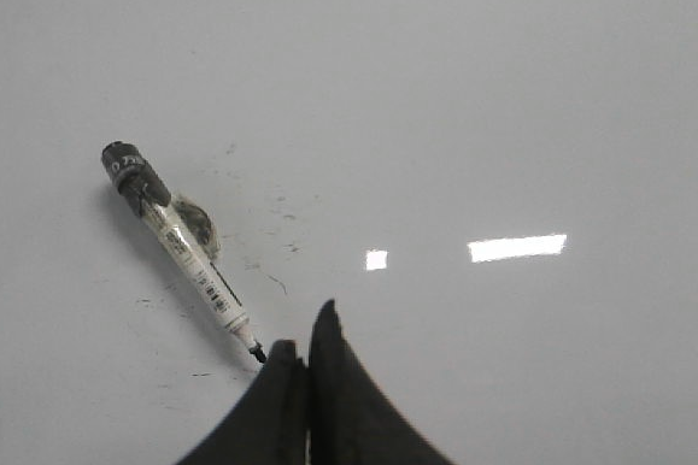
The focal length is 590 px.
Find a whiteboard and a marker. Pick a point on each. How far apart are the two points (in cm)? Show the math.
Whiteboard: at (529, 105), depth: about 33.4 cm
Marker: at (182, 254), depth: about 30.2 cm
Difference in the image plane: about 20.6 cm
Depth difference = 33.4 - 30.2 = 3.2 cm
Straight-line distance = sqrt(difference in the image plane^2 + depth difference^2) = sqrt(20.6^2 + 3.2^2) = 20.8 cm
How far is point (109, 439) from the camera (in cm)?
31.7
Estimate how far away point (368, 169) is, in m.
0.332
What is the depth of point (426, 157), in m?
0.332
